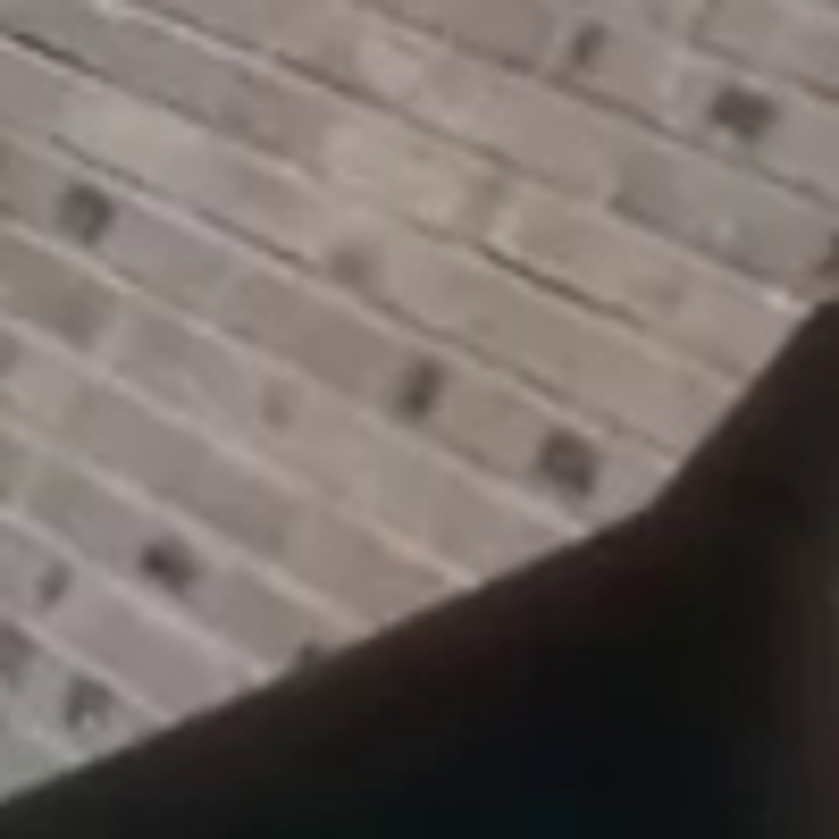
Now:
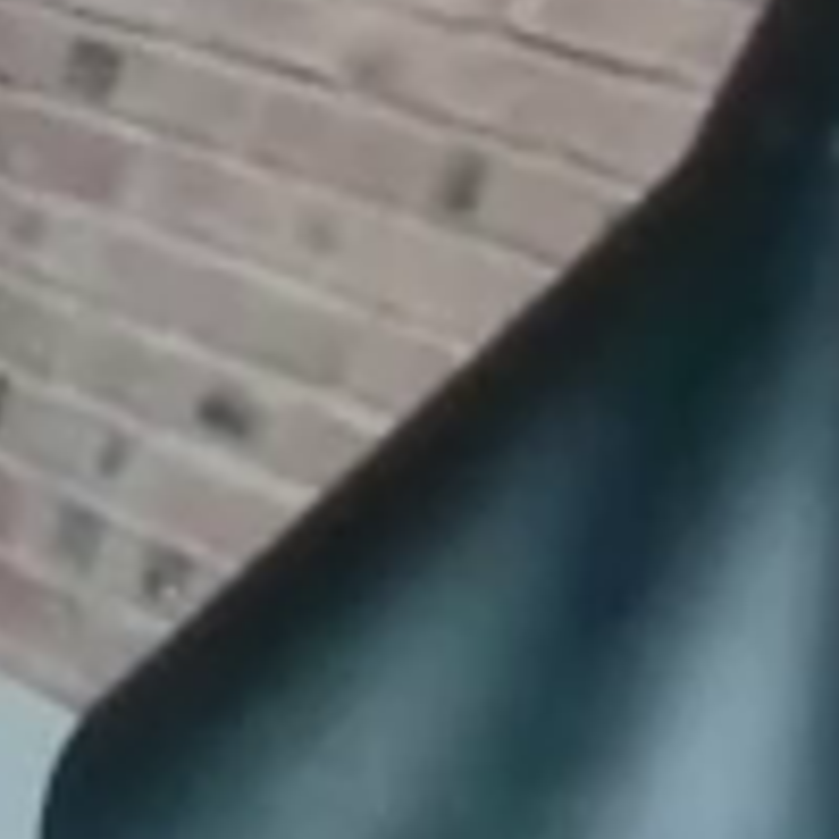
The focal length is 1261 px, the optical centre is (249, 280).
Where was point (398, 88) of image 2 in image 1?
[373, 284]
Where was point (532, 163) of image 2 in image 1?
[487, 375]
